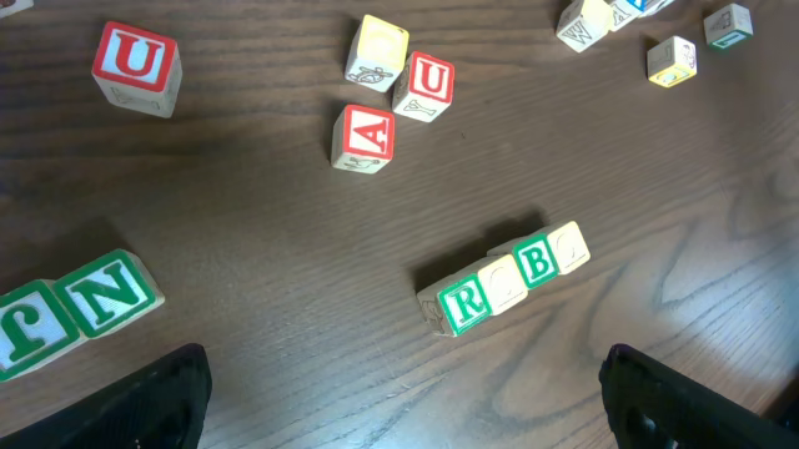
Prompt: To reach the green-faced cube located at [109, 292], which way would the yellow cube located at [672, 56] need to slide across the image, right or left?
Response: Left

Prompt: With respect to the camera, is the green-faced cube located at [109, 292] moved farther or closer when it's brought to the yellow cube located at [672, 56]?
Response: Farther

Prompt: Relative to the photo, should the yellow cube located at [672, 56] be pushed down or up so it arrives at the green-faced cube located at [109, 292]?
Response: Down

